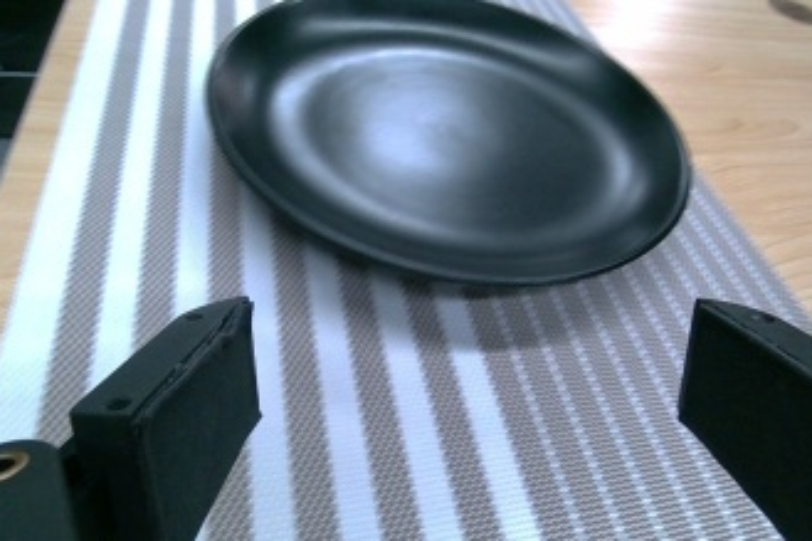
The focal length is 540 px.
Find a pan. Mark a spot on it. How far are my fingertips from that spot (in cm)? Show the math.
Where the fingertips would meet: pixel (467, 332), depth ≈ 11.4 cm
Pan: pixel (460, 146), depth ≈ 25.7 cm
Forward = object depth − fingertip depth = 25.7 − 11.4 = 14.3 cm
Right of the fingertips ≈ 0.9 cm
Down from the fingertips ≈ -7.9 cm
Total distance = √(forward² + right² + down²) = √(14.3² + 0.9² + (-7.9)²) = 16.4 cm
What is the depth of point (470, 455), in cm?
16.5
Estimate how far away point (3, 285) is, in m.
0.173
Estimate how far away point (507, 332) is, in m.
0.196
